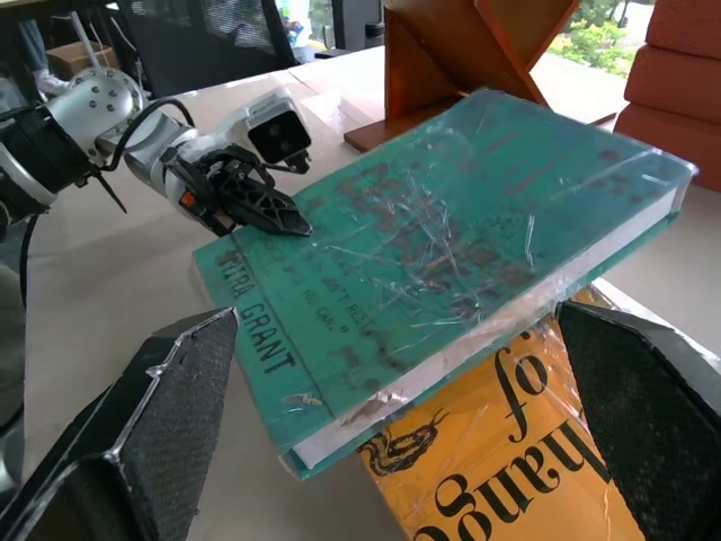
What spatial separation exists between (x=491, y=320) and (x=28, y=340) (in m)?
0.34

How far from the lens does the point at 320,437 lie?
0.597ft

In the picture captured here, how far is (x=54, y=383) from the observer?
0.31 metres

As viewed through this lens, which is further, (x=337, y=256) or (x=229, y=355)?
(x=337, y=256)

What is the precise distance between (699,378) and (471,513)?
148mm

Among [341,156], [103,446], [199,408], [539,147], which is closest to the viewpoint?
[103,446]

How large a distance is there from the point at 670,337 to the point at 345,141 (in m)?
0.51

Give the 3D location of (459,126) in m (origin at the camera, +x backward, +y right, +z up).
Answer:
(-0.311, 0.073, 0.100)

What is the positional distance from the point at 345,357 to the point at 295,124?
205 mm

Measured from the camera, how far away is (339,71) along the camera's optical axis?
0.74 metres

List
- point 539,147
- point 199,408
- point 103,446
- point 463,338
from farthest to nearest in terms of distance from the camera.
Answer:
point 539,147, point 463,338, point 199,408, point 103,446

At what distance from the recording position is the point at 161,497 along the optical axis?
6.5 centimetres

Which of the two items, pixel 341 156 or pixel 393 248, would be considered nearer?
pixel 393 248

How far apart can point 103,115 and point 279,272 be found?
199 millimetres

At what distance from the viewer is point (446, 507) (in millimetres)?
186

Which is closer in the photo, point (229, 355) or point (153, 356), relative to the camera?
point (153, 356)

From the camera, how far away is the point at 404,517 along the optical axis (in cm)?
18.6

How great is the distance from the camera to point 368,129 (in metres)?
0.55

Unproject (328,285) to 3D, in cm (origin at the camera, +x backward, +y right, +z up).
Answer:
(-24.0, -1.4, -0.8)

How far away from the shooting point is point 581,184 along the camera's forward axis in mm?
236

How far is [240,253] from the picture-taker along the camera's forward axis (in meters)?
0.28

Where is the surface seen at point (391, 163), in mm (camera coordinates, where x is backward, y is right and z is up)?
(-306, 25, 73)

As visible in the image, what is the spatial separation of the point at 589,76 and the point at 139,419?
0.77 metres
